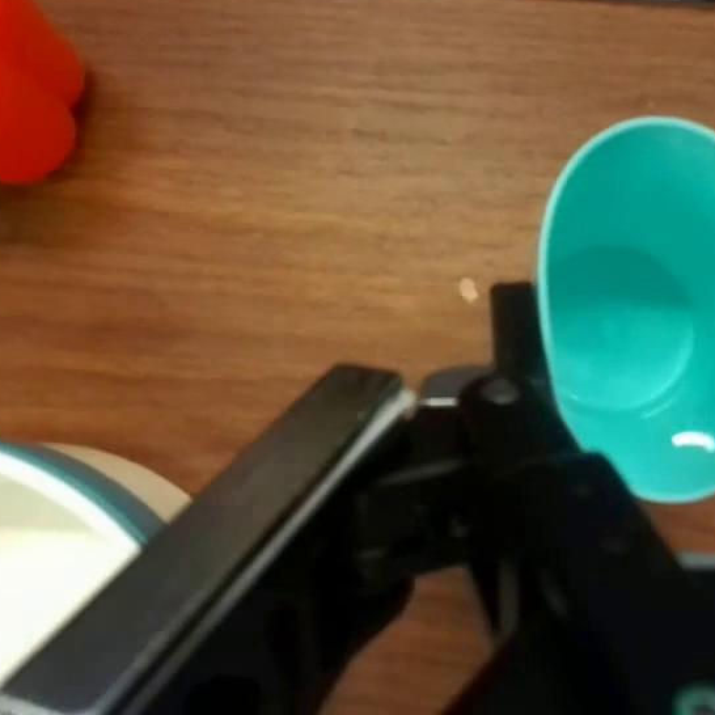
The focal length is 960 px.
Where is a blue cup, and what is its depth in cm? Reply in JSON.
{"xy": [667, 267], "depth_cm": 18.3}
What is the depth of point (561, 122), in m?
0.229
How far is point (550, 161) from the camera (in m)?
0.227
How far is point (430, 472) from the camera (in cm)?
11.8
